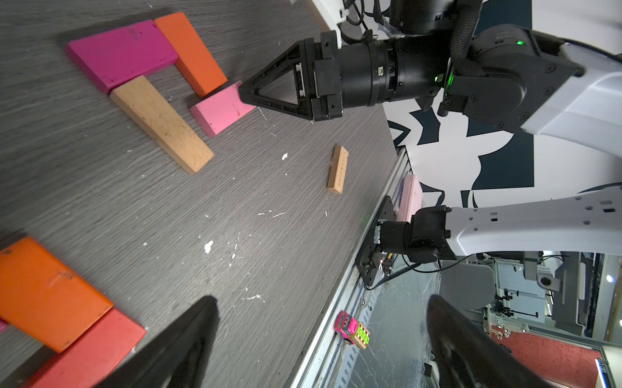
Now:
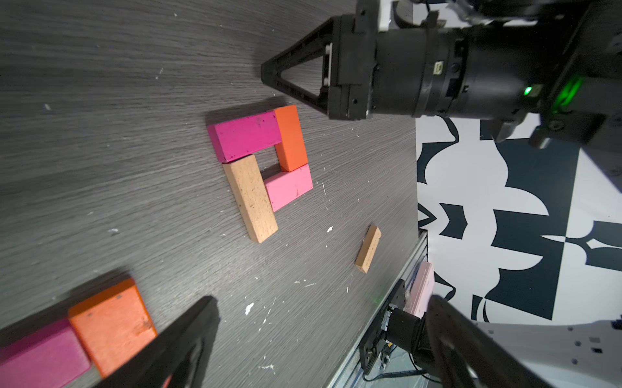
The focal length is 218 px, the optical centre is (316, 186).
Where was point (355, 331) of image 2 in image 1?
[347, 251]
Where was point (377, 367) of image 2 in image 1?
[380, 277]
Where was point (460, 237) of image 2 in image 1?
[436, 139]
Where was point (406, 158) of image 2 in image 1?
hidden
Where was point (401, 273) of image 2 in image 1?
[385, 190]
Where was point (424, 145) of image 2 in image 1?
hidden
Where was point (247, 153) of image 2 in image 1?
[133, 74]
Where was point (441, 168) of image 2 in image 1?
hidden
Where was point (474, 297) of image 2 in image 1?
[462, 192]
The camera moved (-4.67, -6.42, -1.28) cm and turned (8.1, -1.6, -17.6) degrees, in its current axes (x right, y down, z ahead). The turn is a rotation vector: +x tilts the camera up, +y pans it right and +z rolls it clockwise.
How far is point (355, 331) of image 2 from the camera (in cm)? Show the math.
Same point in image 1: (347, 251)
Lens distortion: small, but non-square pixels can throw off triangulation
Estimated depth ≈ 38.4 cm
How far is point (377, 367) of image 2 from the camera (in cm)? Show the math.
Same point in image 1: (380, 277)
Lens distortion: small, but non-square pixels can throw off triangulation
Estimated depth ≈ 44.9 cm
